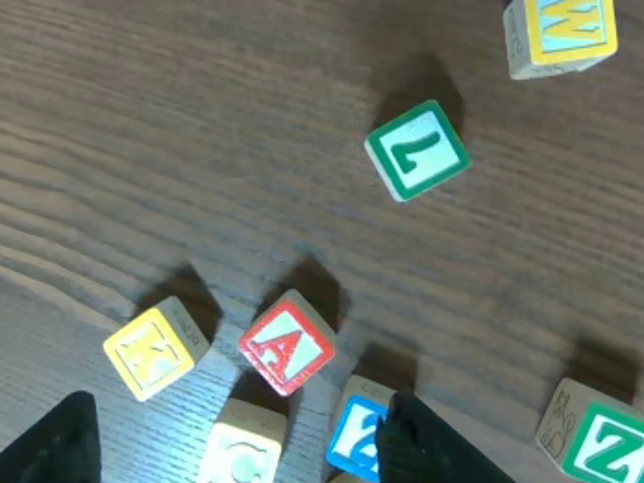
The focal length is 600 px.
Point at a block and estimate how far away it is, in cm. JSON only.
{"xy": [606, 445], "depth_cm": 22.0}
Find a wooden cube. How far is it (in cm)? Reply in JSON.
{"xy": [239, 463], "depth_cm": 24.5}
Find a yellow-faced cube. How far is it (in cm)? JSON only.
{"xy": [158, 346], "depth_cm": 24.9}
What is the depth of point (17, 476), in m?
0.069
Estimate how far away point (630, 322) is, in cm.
24.6
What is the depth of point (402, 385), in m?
0.262
